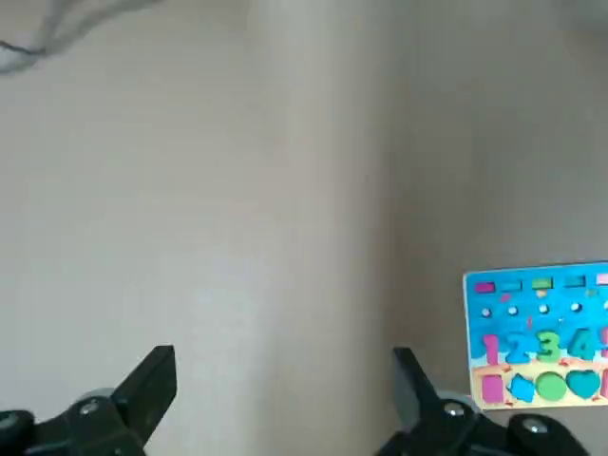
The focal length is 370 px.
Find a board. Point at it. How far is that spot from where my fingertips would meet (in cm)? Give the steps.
Where the fingertips would meet: at (286, 352), depth ≈ 15.6 cm
Board: at (537, 337), depth ≈ 46.2 cm
Forward = object depth − fingertip depth = 46.2 − 15.6 = 30.6 cm
Right of the fingertips ≈ 30.1 cm
Down from the fingertips ≈ 8.2 cm
Distance = √(forward² + right² + down²) = √(30.6² + 30.1² + 8.2²) = 43.7 cm
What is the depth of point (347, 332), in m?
0.486
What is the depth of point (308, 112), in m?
0.484
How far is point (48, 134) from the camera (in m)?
0.517
